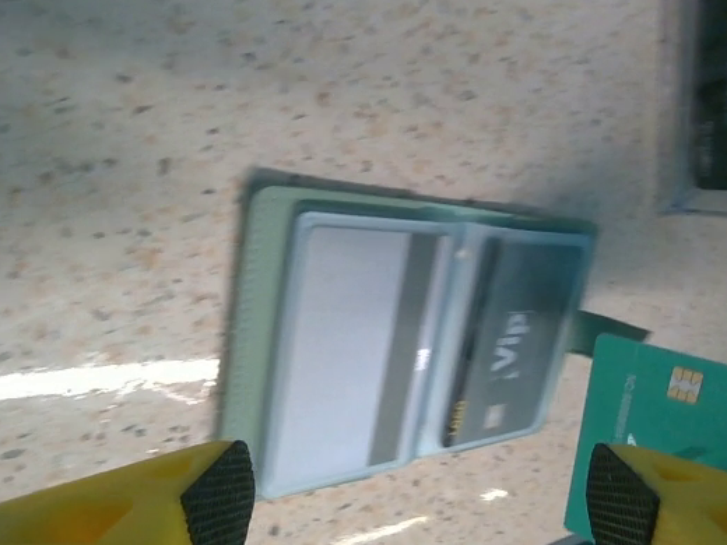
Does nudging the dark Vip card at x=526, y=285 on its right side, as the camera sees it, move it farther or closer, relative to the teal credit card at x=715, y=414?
farther
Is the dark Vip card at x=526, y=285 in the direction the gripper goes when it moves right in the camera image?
yes
